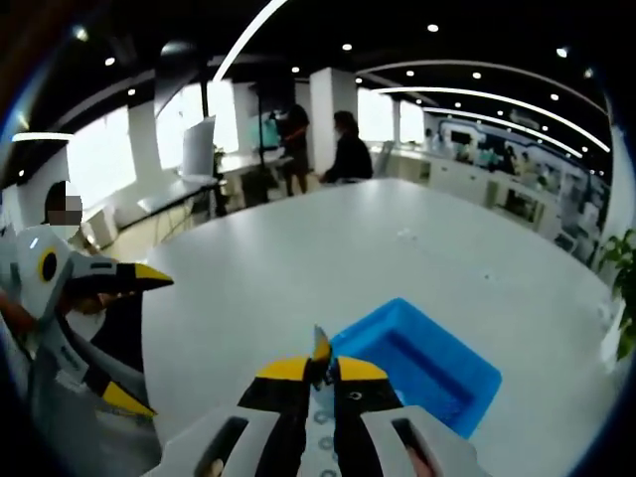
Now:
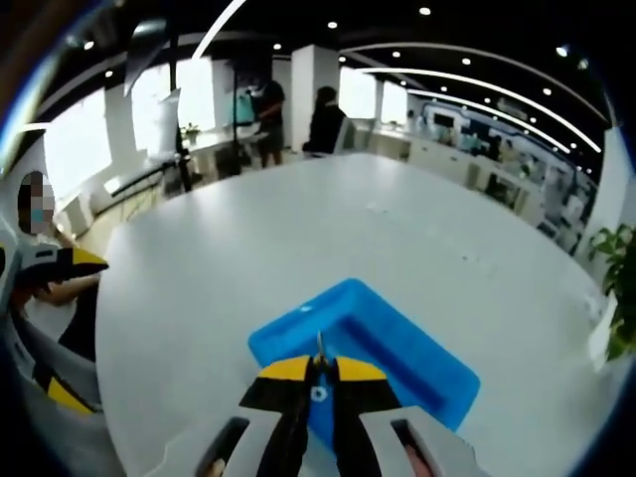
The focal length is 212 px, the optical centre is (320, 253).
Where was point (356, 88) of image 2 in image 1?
[373, 109]
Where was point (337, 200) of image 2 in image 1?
[370, 226]
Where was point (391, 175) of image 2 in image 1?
[416, 199]
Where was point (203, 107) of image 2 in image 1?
[227, 130]
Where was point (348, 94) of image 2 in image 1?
[366, 115]
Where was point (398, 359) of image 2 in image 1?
[435, 364]
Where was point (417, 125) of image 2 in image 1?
[434, 143]
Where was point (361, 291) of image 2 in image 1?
[404, 308]
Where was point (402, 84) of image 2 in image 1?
[418, 103]
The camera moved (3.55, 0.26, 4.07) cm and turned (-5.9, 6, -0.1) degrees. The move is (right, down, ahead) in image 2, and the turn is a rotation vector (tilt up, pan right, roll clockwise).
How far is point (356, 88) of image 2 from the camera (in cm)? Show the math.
In image 1: (373, 109)
Lens distortion: too large to triangulate
Estimated depth: about 326.6 cm
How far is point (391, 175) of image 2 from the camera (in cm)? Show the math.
In image 1: (416, 199)
Lens distortion: too large to triangulate
Estimated depth: about 71.6 cm
